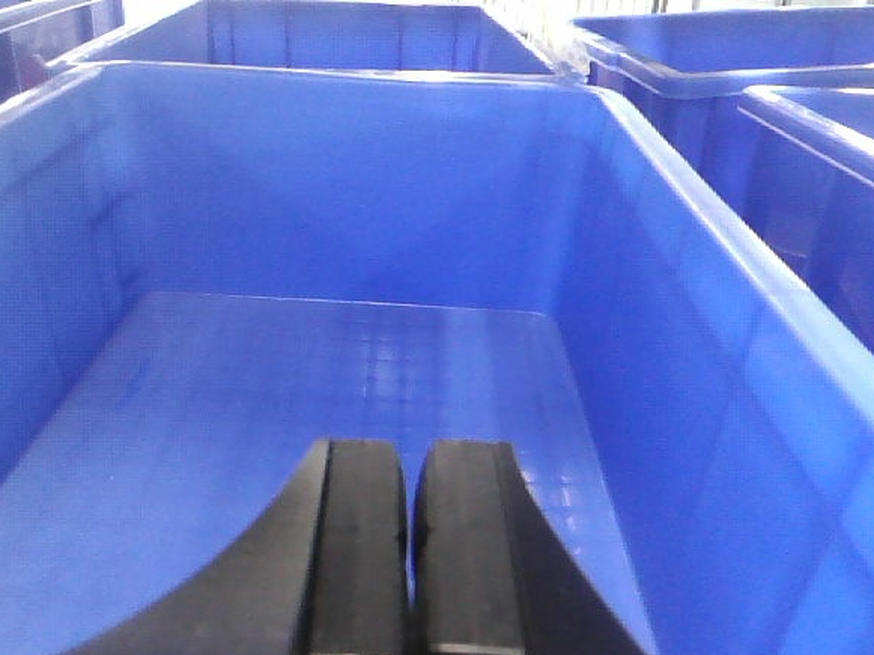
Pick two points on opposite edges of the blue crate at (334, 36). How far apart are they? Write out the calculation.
Physical size ≈ 37.4 cm
Edges: (109, 35), (516, 37)
Size in the image = √((516 − 109)² + (37 − 35)²) = 407 px
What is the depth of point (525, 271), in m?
0.506
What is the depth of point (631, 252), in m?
0.359
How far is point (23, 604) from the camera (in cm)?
30.1
